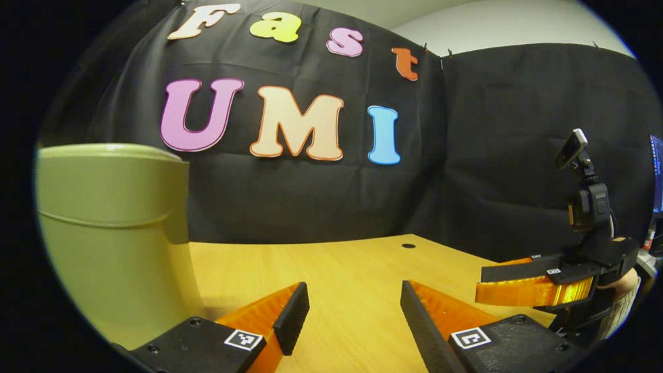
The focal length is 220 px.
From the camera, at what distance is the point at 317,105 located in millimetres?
739

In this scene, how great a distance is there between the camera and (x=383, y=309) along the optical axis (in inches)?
12.37

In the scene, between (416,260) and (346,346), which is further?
(416,260)

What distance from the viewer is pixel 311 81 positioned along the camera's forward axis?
72.5 cm

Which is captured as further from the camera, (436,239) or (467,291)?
(436,239)

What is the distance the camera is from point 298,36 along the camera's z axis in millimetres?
696

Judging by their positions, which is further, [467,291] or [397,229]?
[397,229]

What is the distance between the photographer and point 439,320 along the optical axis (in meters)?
0.08

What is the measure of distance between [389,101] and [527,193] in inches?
29.13

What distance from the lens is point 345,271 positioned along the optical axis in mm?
494

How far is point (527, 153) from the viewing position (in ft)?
1.88

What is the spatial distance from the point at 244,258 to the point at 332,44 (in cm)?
97.9

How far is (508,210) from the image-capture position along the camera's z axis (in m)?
0.65

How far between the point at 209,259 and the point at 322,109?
668 millimetres

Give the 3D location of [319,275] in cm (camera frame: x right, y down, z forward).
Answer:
(-3.1, 23.7, 46.1)

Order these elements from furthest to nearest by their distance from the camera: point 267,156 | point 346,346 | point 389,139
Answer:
point 389,139
point 267,156
point 346,346

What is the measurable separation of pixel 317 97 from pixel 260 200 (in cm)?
46.6

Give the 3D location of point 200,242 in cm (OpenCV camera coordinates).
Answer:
(-44.0, 20.5, 59.4)

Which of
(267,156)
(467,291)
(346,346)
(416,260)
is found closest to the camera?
(346,346)

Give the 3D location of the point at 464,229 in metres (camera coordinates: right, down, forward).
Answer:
(0.578, 0.218, 0.786)

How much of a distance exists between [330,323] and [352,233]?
0.53 meters

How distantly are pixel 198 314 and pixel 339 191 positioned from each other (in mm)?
636

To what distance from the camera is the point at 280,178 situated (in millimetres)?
692
